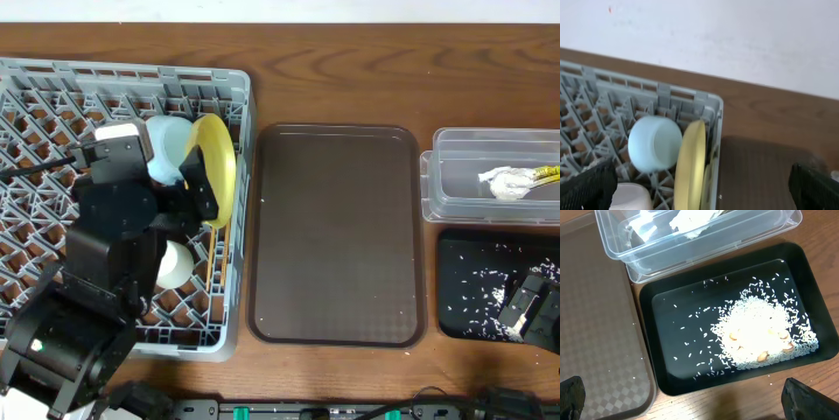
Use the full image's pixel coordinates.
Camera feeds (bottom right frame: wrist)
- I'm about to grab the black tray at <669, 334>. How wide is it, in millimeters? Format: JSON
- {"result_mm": 197}
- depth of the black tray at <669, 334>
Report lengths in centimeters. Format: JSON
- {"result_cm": 35.3}
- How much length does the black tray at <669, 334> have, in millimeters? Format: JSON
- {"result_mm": 283}
